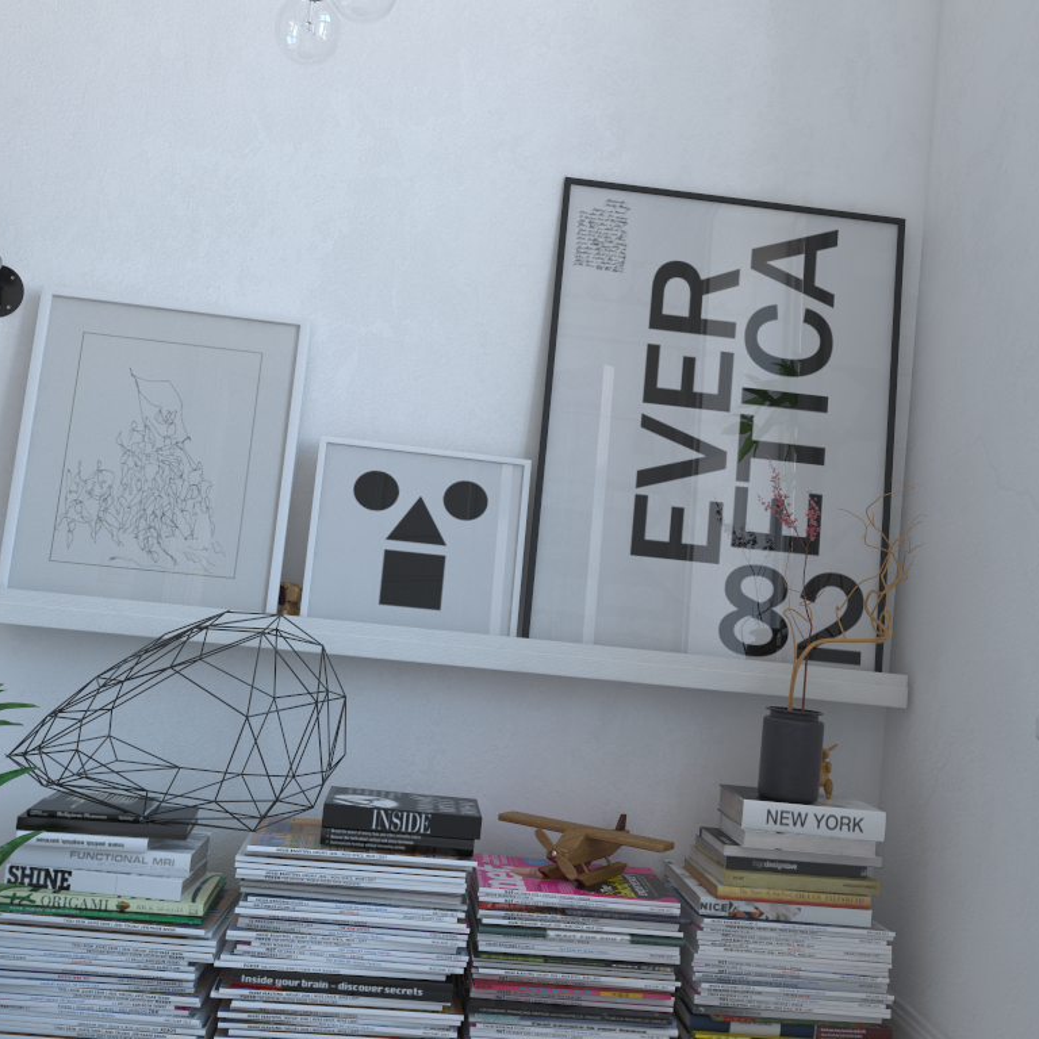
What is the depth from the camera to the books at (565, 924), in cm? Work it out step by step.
Edge pixels: (474, 920), (680, 932)
Real span across the view ≈ 32.8 cm
Span in pixels = √((680 − 474)² + (932 − 920)²) = 206 px
Focal length ≈ 1200 px
Depth = focal length × real span / span in pixels = 1200 × 32.8 / 206 = 191.1 cm
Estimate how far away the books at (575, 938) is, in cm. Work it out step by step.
Edge pixels: (471, 939), (681, 943)
Real span across the view ≈ 33.3 cm
Span in pixels = √((681 − 471)² + (943 − 939)²) = 210 px
Depth = focal length × real span / span in pixels = 1200 × 33.3 / 210 = 190.3 cm
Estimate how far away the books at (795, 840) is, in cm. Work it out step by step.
Edge pixels: (719, 828), (873, 857)
Real span across the view ≈ 25.3 cm
Span in pixels = √((873 − 719)² + (857 − 828)²) = 157 px
Depth = focal length × real span / span in pixels = 1200 × 25.3 / 157 = 193.4 cm
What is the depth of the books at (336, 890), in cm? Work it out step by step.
Edge pixels: (236, 879), (463, 895)
Real span across the view ≈ 35.4 cm
Span in pixels = √((463 − 236)² + (895 − 879)²) = 228 px
Depth = focal length × real span / span in pixels = 1200 × 35.4 / 228 = 186.3 cm
